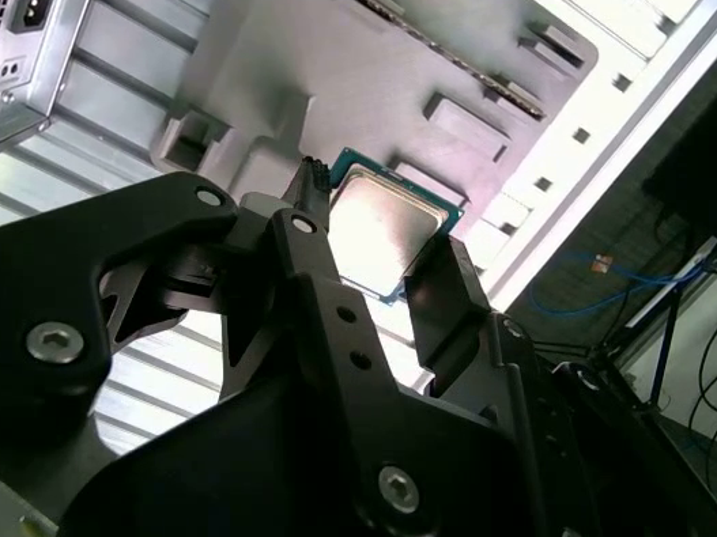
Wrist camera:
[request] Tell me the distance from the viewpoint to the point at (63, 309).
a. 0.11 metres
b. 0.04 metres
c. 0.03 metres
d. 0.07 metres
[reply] d
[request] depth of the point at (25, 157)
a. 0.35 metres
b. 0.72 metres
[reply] a
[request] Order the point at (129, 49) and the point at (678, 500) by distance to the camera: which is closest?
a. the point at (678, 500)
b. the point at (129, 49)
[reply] a
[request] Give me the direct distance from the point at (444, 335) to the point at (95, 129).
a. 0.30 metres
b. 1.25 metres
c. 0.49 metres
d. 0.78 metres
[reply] a
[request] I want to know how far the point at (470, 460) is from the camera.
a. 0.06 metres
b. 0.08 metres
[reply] b
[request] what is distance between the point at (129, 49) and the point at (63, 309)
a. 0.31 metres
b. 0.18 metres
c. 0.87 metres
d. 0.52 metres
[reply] a
